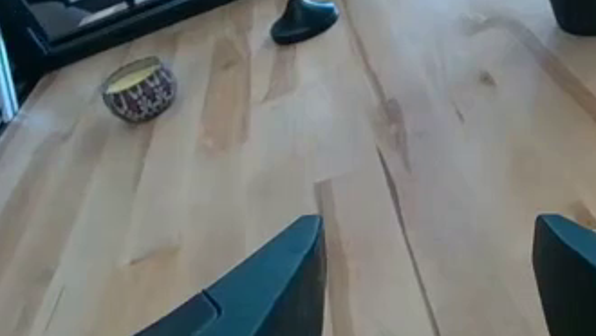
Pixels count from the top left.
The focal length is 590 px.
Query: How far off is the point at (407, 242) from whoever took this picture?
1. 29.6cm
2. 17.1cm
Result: 1.
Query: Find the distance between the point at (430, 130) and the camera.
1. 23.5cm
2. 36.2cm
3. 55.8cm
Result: 2.
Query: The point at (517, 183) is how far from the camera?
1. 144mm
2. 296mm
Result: 2.
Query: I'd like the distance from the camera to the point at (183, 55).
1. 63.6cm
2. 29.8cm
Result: 1.
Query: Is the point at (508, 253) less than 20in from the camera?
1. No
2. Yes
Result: 2.
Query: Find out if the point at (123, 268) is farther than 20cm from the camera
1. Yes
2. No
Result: 1.
